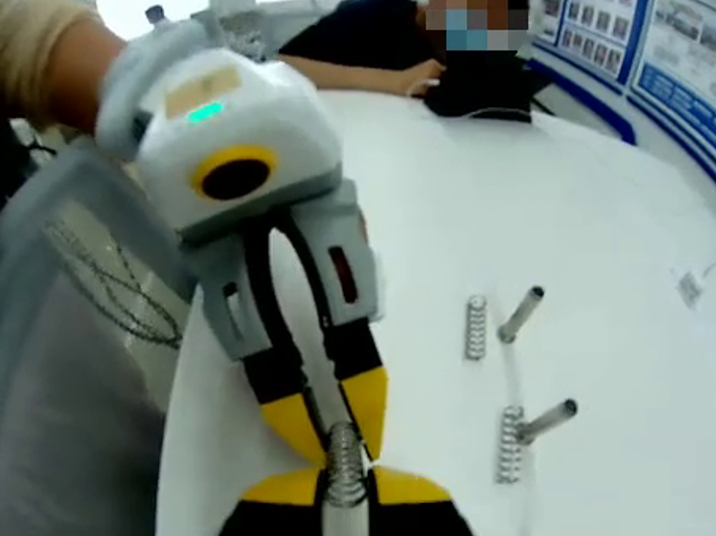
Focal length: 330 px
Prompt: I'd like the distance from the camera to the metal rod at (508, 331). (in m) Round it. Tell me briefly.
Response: 0.23 m or so.

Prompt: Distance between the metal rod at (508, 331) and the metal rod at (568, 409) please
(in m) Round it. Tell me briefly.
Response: 0.09 m or so.

